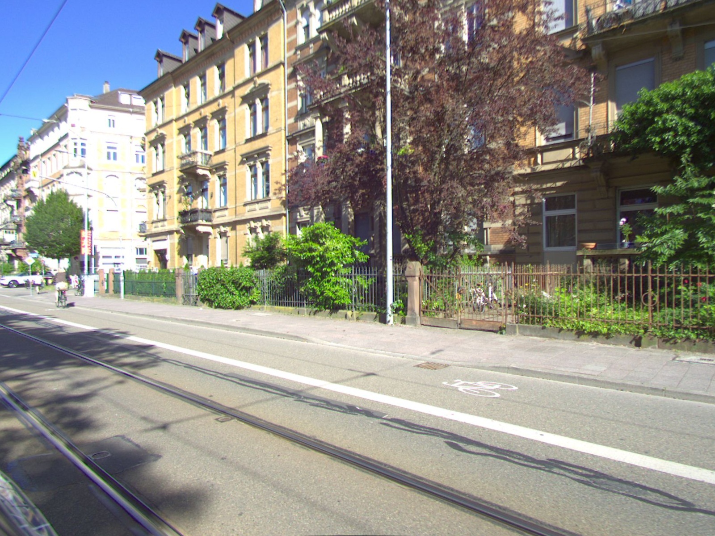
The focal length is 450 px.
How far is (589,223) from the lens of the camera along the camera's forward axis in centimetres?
1381

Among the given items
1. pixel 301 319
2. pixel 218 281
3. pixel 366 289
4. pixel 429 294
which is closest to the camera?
pixel 429 294

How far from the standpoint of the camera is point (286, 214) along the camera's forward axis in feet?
78.9

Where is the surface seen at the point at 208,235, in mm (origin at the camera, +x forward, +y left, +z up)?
(29536, 9837, 2102)

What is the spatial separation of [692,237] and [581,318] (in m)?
3.29

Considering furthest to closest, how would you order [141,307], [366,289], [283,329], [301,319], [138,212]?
1. [138,212]
2. [141,307]
3. [366,289]
4. [301,319]
5. [283,329]

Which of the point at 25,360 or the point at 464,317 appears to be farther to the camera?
the point at 464,317

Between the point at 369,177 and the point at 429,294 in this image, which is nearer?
the point at 429,294

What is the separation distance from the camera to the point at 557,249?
1464 cm

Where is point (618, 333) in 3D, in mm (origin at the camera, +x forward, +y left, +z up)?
(7928, -4647, -1130)

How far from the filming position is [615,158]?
1299 centimetres

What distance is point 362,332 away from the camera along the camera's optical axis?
1024 centimetres

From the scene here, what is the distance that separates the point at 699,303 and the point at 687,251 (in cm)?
164

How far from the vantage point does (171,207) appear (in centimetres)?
3300

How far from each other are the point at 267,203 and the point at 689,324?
20815 mm

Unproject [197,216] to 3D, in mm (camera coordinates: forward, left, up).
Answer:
(28665, 10290, 3221)

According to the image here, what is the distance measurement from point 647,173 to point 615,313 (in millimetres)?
6330

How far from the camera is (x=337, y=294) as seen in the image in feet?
42.1

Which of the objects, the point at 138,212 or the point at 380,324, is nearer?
the point at 380,324

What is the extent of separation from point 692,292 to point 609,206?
5.67 meters

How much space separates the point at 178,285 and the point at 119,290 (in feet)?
25.7

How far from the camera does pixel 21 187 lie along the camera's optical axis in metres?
67.8

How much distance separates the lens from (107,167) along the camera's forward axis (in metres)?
50.1
